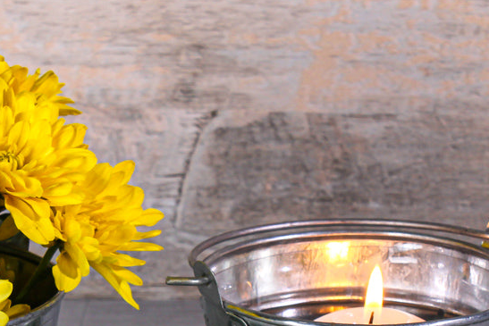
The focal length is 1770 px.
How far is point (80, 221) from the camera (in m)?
0.563
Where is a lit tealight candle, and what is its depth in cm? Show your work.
Position in the image: (371, 308)
Edges: (316, 318), (419, 317)
Span in the image = sqrt((419 - 316)^2 + (318 - 317)^2) = 103 px
Physical span ≈ 3.7 cm
Depth = focal length * physical span / span in the image = 1770 * 3.7 / 103 = 63.6 cm
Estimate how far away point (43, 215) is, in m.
0.551
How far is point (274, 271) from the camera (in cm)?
65.9
